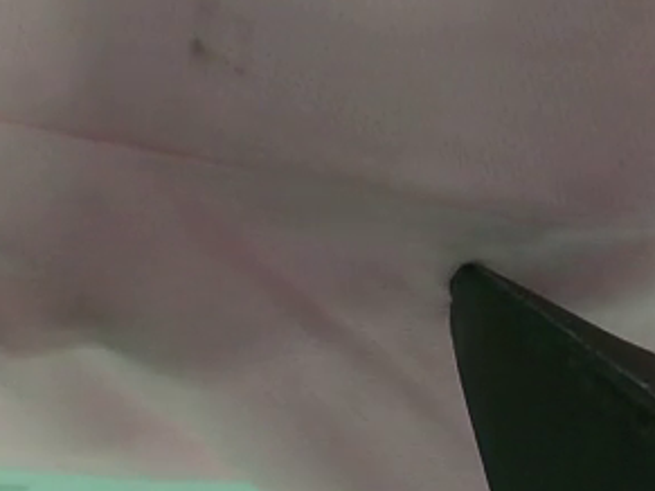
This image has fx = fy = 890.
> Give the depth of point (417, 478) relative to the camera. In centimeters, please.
Point (417, 478) sits about 18.4 centimeters away.
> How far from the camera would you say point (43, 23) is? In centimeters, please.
The depth is 12.3 centimeters.
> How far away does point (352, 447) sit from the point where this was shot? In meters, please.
0.179 meters or so.
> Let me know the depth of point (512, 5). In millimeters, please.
The depth is 122 millimeters.
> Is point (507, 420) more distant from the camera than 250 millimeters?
No
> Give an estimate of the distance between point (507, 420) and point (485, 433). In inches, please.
Looks like 0.4 inches.
